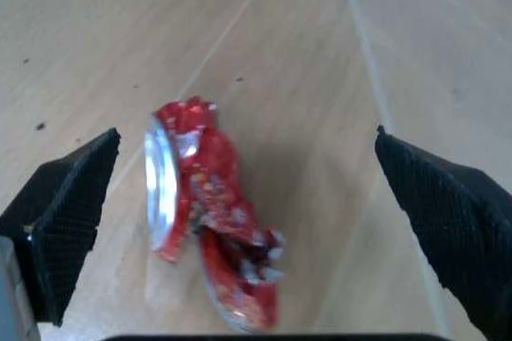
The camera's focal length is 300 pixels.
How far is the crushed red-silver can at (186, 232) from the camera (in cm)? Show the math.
Real span ≈ 5.4 cm
Opposite edges: (153, 250), (247, 201)
Span in pixels = √((247 - 153)² + (250 - 201)²) = 106 px
Distance from the camera = focal length × real span / span in pixels = 300 × 5.4 / 106 = 15.3 cm
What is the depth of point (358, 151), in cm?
21.8
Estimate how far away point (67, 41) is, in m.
0.218
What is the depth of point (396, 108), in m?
0.232
